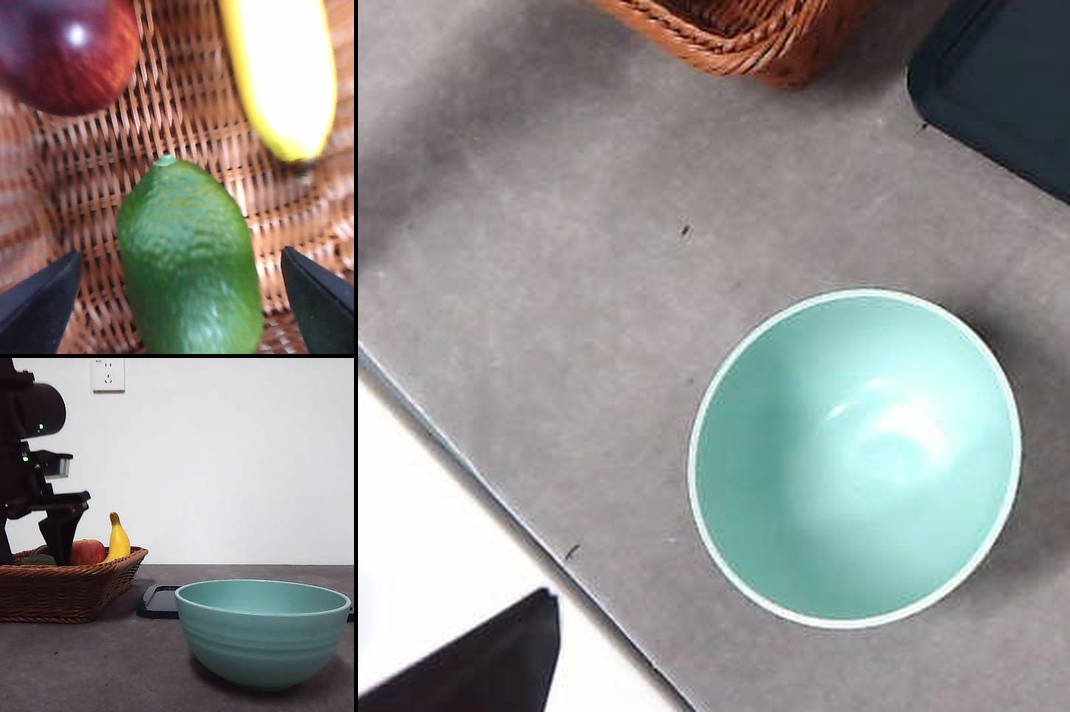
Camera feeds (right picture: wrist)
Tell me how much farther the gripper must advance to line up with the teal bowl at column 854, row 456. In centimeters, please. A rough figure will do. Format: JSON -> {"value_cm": 22}
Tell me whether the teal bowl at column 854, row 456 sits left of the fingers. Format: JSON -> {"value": false}
